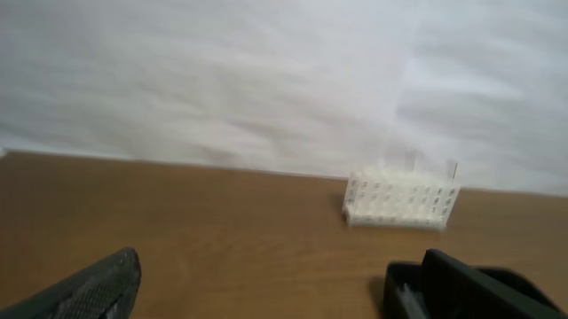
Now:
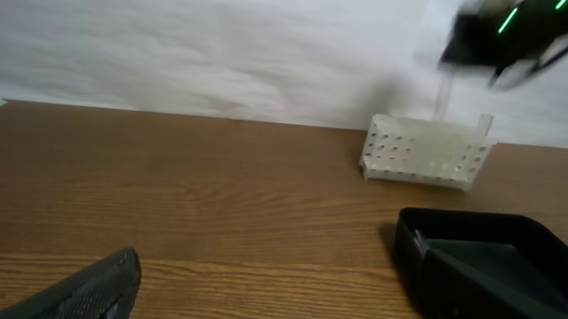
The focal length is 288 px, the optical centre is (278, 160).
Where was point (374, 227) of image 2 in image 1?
[363, 281]
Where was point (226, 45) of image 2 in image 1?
[221, 101]
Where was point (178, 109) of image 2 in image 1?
[173, 159]
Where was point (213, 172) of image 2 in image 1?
[206, 224]
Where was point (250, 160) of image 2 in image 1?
[242, 211]
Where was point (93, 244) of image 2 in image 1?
hidden
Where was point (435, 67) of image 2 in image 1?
[417, 119]
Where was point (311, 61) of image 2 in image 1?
[300, 115]
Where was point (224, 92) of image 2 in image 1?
[217, 143]
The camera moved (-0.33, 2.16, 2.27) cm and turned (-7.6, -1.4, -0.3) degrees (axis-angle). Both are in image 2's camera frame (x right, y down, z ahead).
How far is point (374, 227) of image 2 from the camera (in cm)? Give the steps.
In image 1: (363, 281)
Lens distortion: small
Corrected for the turn = (363, 281) rotated by (7.6, 1.4, 0.3) degrees = (366, 239)
Parallax in y = 239 - 227 = 12 px
Pixels from centre = 239 - 160 = 79 px
Depth = (focal length * move down - pixels from centre * move ahead) / parallax = (288 * 2.16 - 79 * 2.27) / 12 = (622.08 - 179.33) / 12 = 442.75 / 12 = 36.9 cm
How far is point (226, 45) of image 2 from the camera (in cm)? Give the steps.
In image 1: (221, 101)
Lens distortion: small
Corrected for the turn = (221, 101) rotated by (7.6, 1.4, 0.3) degrees = (227, 60)
Parallax in y = 60 - 45 = 15 px
Pixels from centre = 60 - 160 = -100 px
Depth = (focal length * move down - pixels from centre * move ahead) / parallax = (288 * 2.16 - (-100) * 2.27) / 15 = (622.08 - (-227)) / 15 = 849.08 / 15 = 56.6 cm
